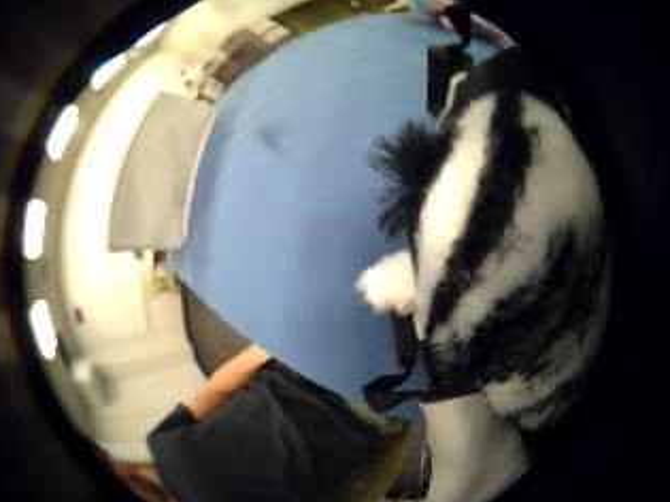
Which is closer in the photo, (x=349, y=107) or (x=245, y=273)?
(x=349, y=107)

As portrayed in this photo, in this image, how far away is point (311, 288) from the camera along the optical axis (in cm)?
9.4

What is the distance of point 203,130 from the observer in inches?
8.01

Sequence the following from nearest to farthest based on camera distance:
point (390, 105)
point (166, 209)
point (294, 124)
1. point (390, 105)
2. point (294, 124)
3. point (166, 209)

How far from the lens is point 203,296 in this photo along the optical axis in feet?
0.538

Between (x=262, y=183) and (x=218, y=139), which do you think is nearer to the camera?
(x=262, y=183)

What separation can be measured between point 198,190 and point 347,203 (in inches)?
10.04

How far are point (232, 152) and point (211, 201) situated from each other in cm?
6.8

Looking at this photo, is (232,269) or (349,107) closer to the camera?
(349,107)

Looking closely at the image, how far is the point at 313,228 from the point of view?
0.311ft

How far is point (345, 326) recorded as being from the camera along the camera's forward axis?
0.085m

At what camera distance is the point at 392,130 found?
7.6cm

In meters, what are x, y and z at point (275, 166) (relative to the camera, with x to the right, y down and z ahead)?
(-0.044, -0.066, 0.112)

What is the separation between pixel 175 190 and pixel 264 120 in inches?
8.41

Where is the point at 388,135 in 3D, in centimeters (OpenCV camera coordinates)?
(3.2, -6.1, 7.7)

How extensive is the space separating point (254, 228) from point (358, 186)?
0.085 metres

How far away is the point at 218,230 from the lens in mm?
149

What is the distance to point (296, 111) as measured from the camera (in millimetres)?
106

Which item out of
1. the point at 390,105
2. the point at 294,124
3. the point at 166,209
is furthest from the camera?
the point at 166,209

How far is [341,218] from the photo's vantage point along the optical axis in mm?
88

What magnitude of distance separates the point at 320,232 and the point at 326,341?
0.206 ft

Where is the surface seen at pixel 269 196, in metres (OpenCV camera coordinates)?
(-0.048, -0.041, 0.113)

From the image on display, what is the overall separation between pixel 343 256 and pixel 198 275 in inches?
8.12
